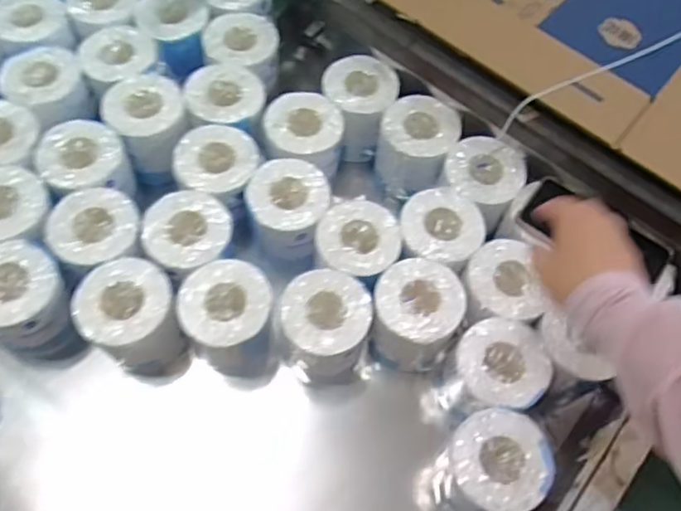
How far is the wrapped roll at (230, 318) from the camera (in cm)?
69.0
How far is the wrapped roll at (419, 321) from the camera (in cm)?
69.0
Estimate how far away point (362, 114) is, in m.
0.769
